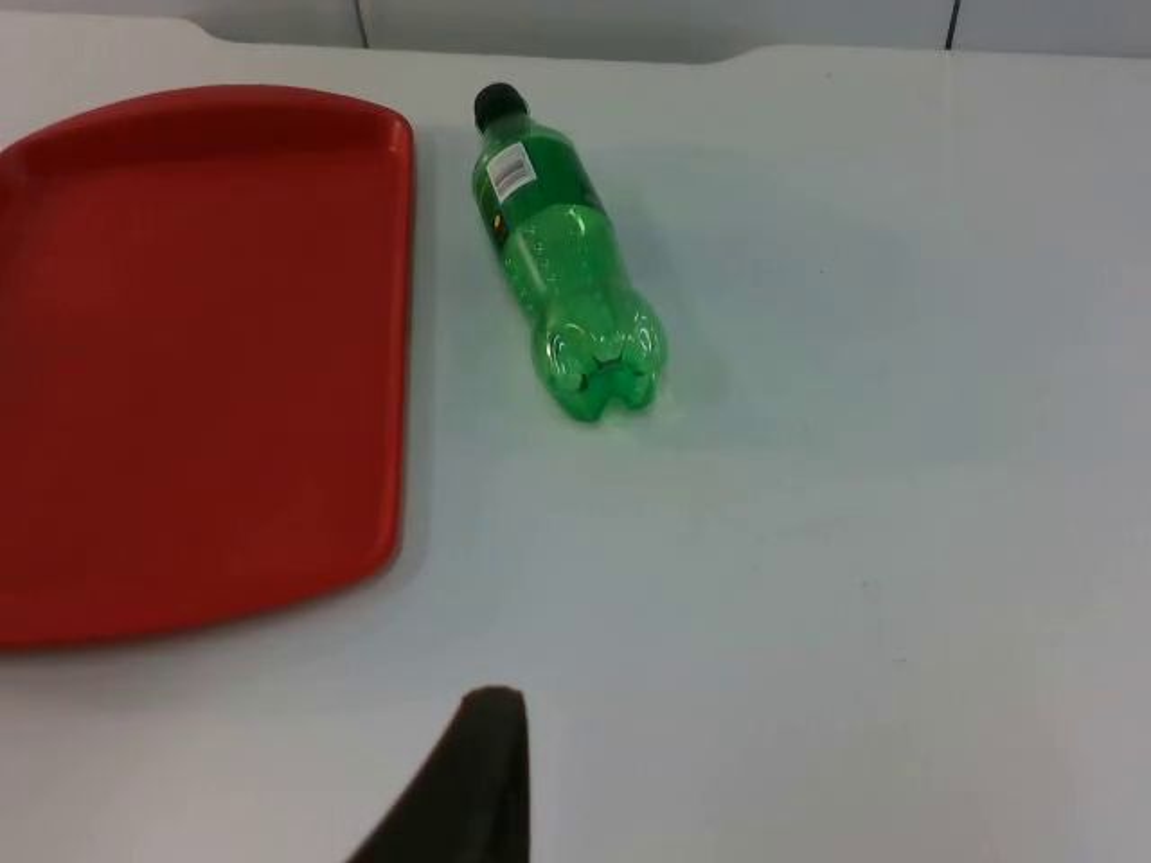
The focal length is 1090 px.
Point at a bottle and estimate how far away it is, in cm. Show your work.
Pixel: (597, 333)
Endpoints: (503, 268), (612, 229)
Apparent size = sqrt((612 - 503)^2 + (268 - 229)^2) = 116 px
Physical size ≈ 5.6 cm
Depth = focal length * physical size / apparent size = 1090 * 5.6 / 116 = 52.6 cm
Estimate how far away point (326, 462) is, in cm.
50.9
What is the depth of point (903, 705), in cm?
41.6
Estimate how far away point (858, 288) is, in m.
0.568
